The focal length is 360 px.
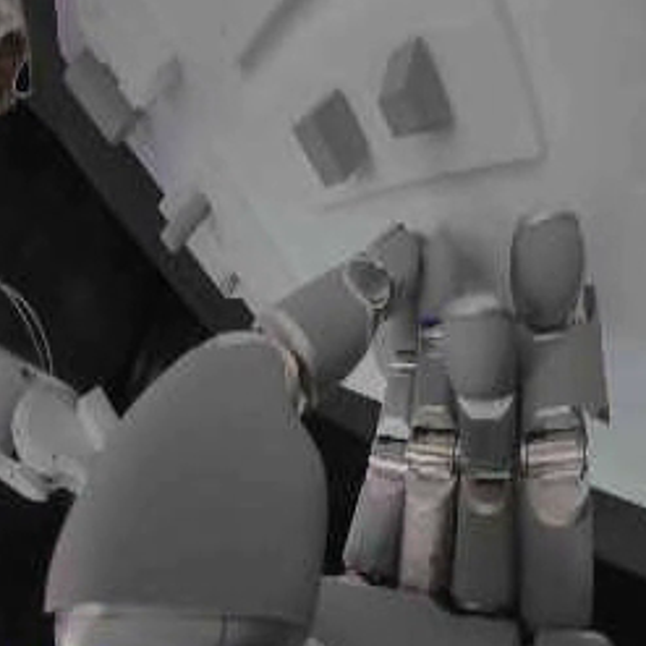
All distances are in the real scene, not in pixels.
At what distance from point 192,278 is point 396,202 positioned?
44.6 cm

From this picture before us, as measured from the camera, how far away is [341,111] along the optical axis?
0.115 meters

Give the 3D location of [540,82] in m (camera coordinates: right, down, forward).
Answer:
(0.057, -0.053, 0.078)

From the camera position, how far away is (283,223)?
0.688 ft

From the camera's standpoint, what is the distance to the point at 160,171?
0.296m

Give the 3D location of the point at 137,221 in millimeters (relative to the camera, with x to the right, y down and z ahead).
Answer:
(-284, -131, 503)

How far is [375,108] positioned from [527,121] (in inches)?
1.93

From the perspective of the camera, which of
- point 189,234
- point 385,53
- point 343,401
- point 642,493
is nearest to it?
point 385,53

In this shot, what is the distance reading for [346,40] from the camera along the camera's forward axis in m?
0.101

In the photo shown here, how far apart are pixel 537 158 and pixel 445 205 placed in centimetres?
3.8

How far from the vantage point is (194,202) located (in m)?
0.230

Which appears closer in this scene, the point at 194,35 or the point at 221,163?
the point at 194,35

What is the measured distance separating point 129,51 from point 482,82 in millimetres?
197

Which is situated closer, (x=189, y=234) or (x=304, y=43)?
(x=304, y=43)

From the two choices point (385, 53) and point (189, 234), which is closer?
point (385, 53)

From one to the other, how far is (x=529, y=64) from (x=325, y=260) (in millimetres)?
142

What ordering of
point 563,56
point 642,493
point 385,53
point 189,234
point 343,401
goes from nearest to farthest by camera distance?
point 563,56
point 385,53
point 642,493
point 189,234
point 343,401

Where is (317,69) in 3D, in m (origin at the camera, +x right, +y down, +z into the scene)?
(-0.002, -0.072, 0.116)

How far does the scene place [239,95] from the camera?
0.532 ft

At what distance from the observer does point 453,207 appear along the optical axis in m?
0.123

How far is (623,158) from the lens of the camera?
72 millimetres

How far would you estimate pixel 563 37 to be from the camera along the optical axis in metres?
0.067

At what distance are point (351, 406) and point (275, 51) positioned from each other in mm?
317
